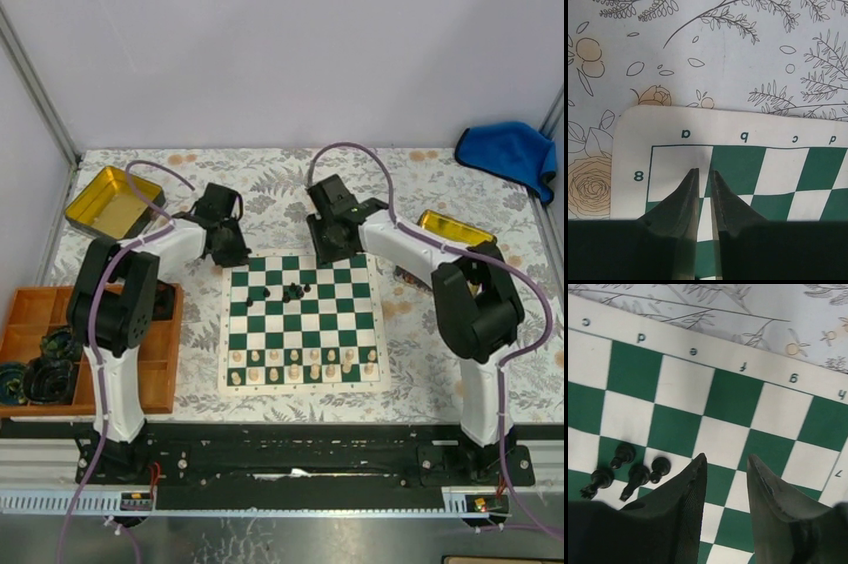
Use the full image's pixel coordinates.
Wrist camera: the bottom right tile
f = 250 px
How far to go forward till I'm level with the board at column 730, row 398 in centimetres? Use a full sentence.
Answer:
The along-axis distance from the fingertips to the board at column 730, row 398 works out to 5.3 cm.
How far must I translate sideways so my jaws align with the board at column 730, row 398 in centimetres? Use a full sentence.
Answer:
The side offset from the fingertips to the board at column 730, row 398 works out to 0.2 cm to the right.
